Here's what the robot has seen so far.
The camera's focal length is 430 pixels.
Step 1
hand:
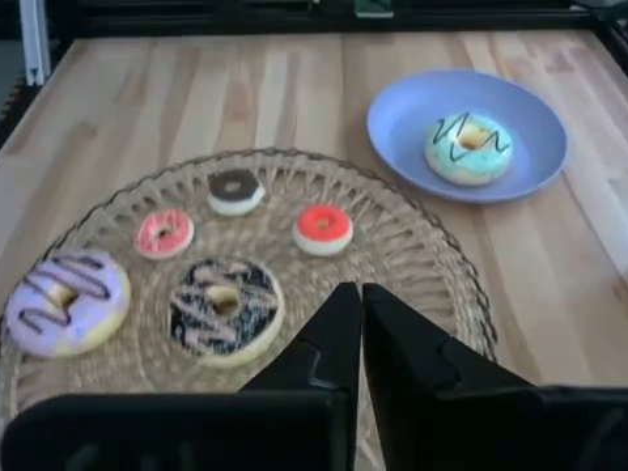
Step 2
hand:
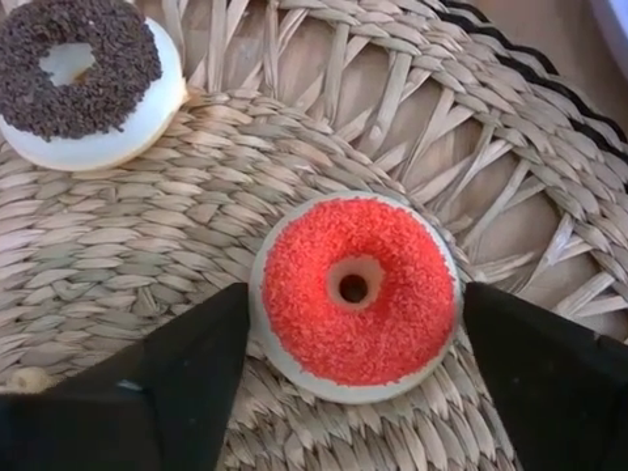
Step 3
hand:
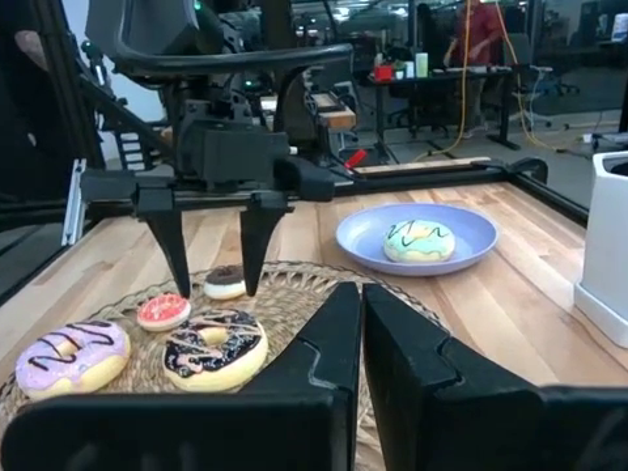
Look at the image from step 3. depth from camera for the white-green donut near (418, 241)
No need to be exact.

481 millimeters.

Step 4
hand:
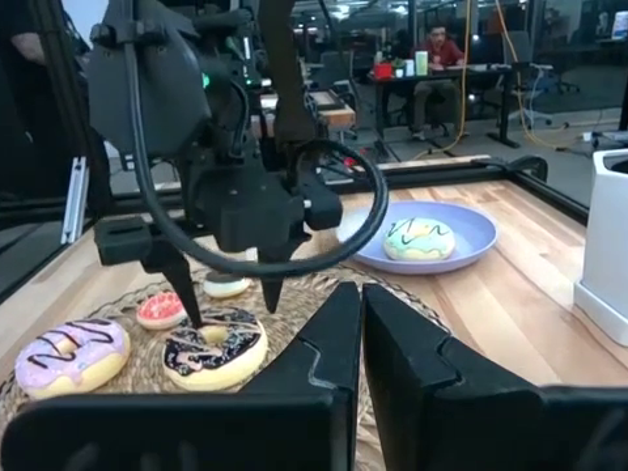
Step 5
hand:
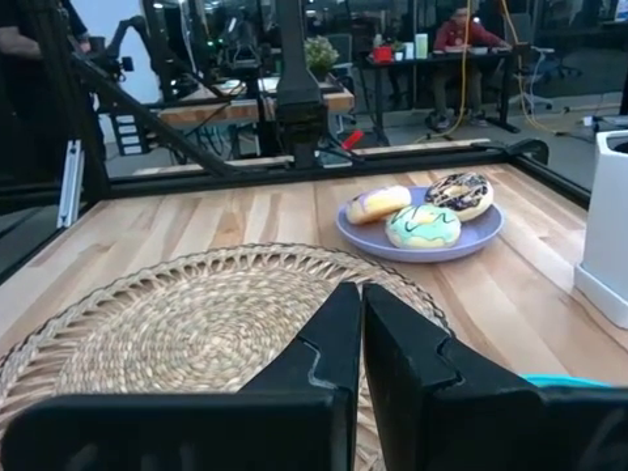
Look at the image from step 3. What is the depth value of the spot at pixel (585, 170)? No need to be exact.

3157 millimeters.

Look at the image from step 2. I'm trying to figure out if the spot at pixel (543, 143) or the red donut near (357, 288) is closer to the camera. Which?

The red donut near (357, 288).

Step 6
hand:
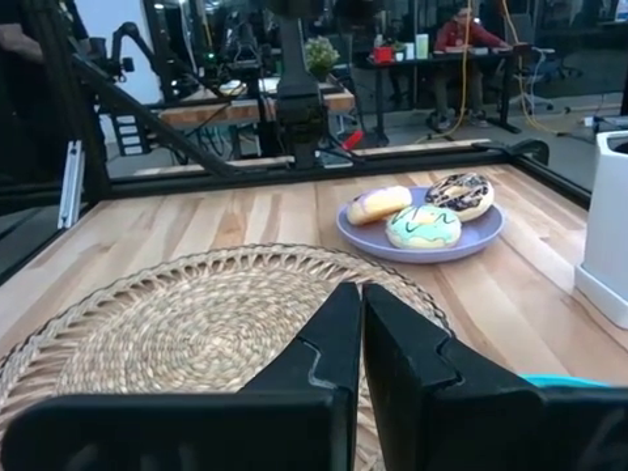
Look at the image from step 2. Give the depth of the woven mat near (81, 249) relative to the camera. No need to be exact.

117 millimeters.

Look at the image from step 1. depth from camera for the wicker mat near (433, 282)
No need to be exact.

340 millimeters.

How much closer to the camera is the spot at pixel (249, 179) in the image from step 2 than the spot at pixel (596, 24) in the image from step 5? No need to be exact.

3647 millimeters.

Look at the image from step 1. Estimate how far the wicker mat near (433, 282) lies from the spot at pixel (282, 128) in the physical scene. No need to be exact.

237 millimeters.

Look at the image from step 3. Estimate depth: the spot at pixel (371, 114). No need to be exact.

4054 millimeters.

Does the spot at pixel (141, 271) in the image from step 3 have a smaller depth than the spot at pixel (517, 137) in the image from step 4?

Yes.

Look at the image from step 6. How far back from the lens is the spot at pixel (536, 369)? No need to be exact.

302 millimeters.

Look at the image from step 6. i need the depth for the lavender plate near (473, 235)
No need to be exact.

482 millimeters.

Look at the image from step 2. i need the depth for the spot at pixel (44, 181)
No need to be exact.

121 millimeters.

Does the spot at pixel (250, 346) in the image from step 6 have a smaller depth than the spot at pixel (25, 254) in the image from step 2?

No.

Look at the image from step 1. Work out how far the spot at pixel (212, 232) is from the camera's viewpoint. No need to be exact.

376 millimeters.

